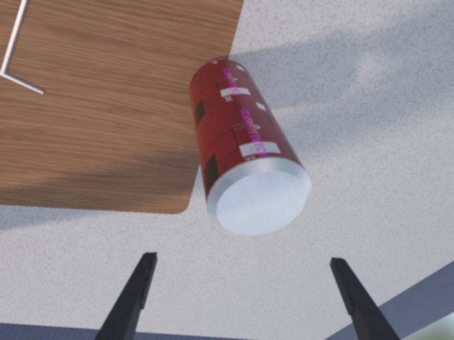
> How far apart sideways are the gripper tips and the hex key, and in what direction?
154 millimetres to the left
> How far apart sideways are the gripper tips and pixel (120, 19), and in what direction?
81 millimetres to the left
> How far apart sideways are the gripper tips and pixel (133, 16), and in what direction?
72 millimetres to the left
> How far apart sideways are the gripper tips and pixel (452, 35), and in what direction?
183 millimetres to the right
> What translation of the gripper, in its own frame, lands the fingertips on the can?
0 millimetres to the right, then 39 millimetres up, then 26 millimetres forward
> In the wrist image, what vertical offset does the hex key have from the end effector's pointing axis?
72 millimetres up
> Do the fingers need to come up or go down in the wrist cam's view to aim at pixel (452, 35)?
Up
